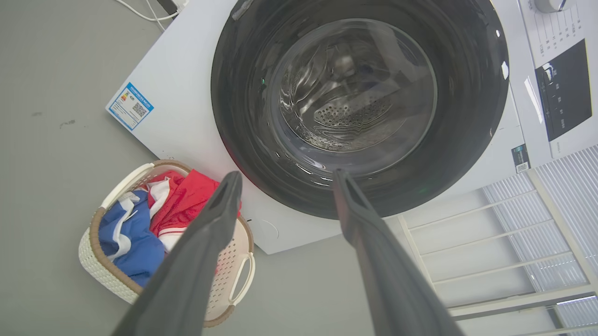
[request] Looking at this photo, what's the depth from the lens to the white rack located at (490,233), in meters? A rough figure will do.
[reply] 1.57 meters.
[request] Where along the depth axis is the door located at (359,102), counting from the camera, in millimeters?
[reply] 450 millimeters.
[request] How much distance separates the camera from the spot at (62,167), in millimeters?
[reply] 434 millimeters.
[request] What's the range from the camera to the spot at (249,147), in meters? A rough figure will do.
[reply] 0.47 meters.
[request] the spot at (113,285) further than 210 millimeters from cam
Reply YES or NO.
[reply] YES.
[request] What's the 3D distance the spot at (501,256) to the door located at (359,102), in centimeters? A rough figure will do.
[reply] 184 centimeters.
